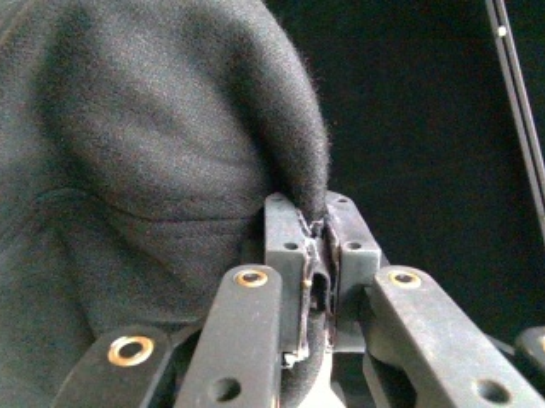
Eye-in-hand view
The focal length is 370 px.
* **the spot at pixel (433, 136) depth from viewpoint:** 1.127 meters
* **the spot at pixel (498, 170) depth estimate:** 1.041 meters
* **depth to the spot at pixel (431, 157):** 1.139 meters
* **measured depth of the spot at pixel (367, 135):** 1.244 meters
* **range the spot at pixel (443, 235) to the spot at pixel (433, 38):** 0.598 meters
* **true distance the spot at pixel (498, 170) to the spot at pixel (460, 269):** 0.317 meters
* **the spot at pixel (443, 235) depth (from camera):** 1.150 meters
